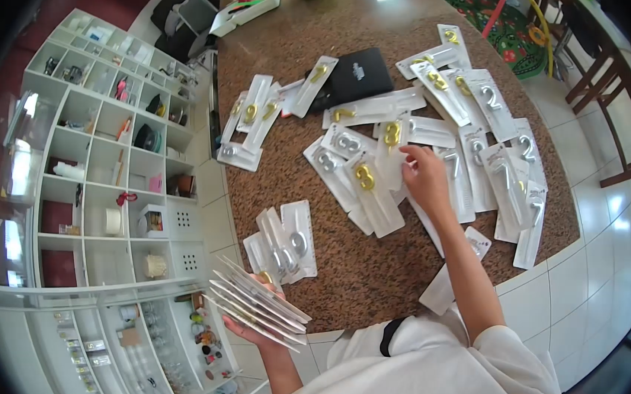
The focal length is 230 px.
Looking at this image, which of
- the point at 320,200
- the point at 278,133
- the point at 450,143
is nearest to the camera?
the point at 450,143

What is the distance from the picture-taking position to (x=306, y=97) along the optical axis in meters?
0.50

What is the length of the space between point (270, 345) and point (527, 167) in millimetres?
564

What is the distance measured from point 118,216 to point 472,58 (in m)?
2.05

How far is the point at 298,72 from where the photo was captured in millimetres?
540

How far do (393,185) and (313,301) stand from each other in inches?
11.14

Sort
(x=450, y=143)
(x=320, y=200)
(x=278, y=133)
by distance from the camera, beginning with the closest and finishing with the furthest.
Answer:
(x=450, y=143) < (x=320, y=200) < (x=278, y=133)

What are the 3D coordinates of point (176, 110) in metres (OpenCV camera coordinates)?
(-1.509, -0.957, 2.024)

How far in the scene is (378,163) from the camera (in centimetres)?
40.7

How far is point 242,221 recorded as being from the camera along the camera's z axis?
0.54 metres

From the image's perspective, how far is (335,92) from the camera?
467 millimetres

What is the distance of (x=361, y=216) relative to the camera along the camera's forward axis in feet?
1.38

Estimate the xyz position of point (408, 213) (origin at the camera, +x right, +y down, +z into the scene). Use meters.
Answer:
(0.169, 0.028, 0.392)

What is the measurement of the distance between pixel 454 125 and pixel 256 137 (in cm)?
45.5

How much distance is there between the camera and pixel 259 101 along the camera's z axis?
55.9 centimetres

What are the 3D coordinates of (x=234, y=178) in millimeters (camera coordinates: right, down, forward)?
(-211, -48, 571)

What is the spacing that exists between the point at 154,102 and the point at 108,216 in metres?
1.35

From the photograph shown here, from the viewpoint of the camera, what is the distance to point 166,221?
4.916 feet

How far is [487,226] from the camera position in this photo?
0.32 metres

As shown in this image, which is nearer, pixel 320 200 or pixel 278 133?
pixel 320 200

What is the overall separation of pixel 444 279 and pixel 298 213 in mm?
314
